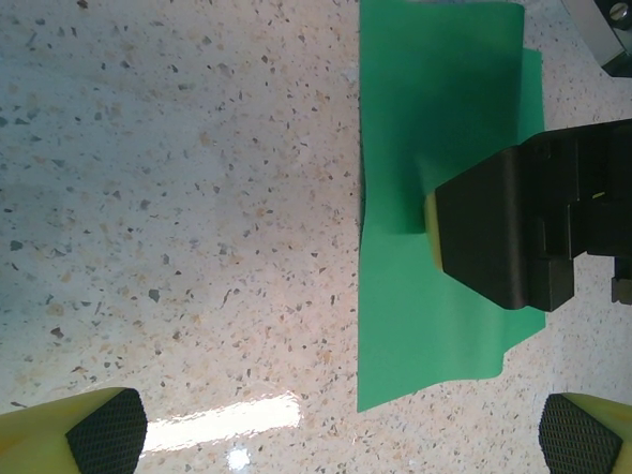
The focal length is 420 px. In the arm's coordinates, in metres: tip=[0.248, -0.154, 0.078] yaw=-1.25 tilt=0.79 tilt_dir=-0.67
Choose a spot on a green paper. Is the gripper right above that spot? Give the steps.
Green paper: pixel (451, 83)
Where the gripper would land: (214, 342)
Offset right in the image ≈ 0.129 m
Offset up in the image ≈ 0.116 m
Image right, in the arm's axes = (cos(yaw), sin(yaw)) = (cos(-1.25), sin(-1.25)) = (0.315, -0.949)
Image up, in the arm's axes = (-sin(yaw), cos(yaw)) = (0.949, 0.315)
Move = offset right × image right + offset up × image up = 0.129 × (0.315, -0.949) + 0.116 × (0.949, 0.315) = (0.151, -0.086) m
Goal = tip + move = (0.248, -0.154) + (0.151, -0.086) = (0.399, -0.240) m
Length of the move = √(0.151² + (-0.086)²) = 0.174 m
Lined up (within 0.02 m)? 0.174 ≥ 0.02, so no
